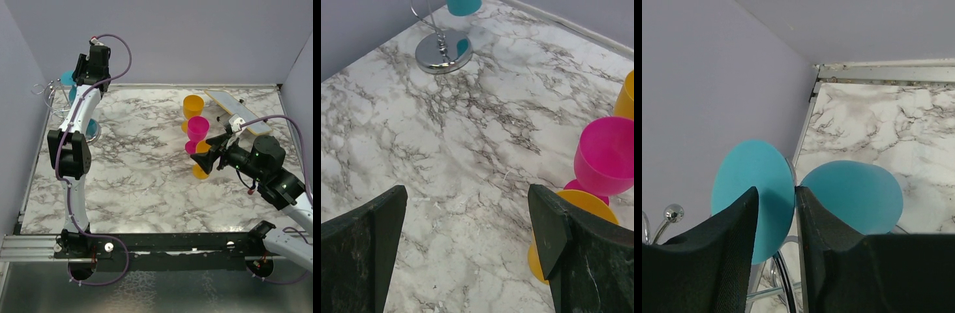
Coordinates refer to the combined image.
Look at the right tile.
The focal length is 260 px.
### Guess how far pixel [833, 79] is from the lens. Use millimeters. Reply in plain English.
In this image, the depth of pixel [833, 79] is roughly 452 millimeters.

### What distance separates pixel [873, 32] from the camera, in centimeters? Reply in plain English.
Pixel [873, 32] appears at a camera distance of 33.9 centimeters.

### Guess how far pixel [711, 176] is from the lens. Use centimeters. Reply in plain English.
The camera sees pixel [711, 176] at a depth of 38.2 centimeters.

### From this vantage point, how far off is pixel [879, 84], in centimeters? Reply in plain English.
Seen from the camera, pixel [879, 84] lies at a depth of 39.2 centimeters.

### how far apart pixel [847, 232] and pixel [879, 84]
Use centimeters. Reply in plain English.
Pixel [847, 232] and pixel [879, 84] sit about 35.5 centimeters from each other.

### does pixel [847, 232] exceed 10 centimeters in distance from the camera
No

